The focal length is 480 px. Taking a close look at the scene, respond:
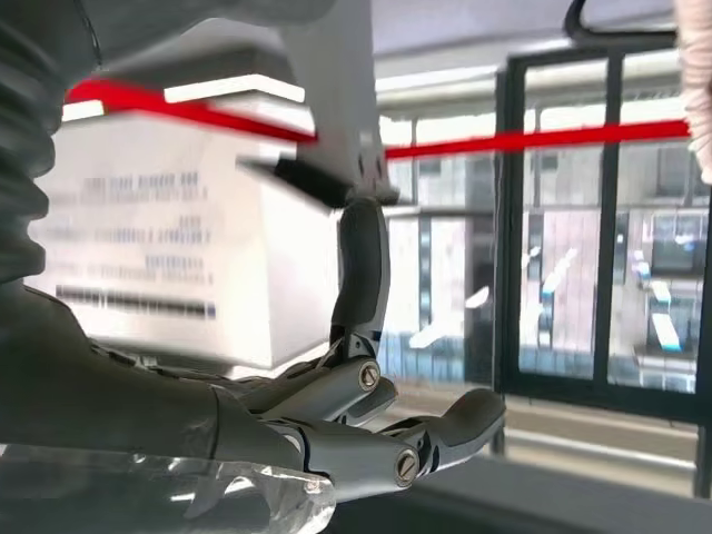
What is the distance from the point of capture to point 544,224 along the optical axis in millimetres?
3509

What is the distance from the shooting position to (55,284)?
175.33 inches

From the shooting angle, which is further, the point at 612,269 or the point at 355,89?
the point at 612,269

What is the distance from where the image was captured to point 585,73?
10.977 ft

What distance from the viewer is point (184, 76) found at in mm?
3328

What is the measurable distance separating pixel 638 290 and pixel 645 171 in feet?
2.669

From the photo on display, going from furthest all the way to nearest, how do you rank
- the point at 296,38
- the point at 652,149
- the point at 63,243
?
the point at 63,243 → the point at 652,149 → the point at 296,38

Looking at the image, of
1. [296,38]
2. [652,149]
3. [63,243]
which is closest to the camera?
[296,38]

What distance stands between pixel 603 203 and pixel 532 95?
3.144ft

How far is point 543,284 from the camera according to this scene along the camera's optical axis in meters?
3.559

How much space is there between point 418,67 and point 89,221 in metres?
3.013

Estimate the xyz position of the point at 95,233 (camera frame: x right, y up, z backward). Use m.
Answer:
(-2.222, 0.289, -4.115)

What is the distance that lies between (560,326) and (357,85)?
9.462ft

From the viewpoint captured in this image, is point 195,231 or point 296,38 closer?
point 296,38

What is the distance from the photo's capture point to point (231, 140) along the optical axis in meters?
3.329

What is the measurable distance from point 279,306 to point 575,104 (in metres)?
2.576

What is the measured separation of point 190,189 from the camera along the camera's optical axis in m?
3.558

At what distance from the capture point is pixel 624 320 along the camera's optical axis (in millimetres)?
3327

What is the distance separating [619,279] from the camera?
3315 mm

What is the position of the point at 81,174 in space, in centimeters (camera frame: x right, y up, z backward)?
(-232.4, 78.9, -409.7)

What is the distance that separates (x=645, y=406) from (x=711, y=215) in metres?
1.372

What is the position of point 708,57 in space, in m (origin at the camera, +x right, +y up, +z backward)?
(0.504, 0.301, -0.671)

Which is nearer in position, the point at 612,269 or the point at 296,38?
the point at 296,38
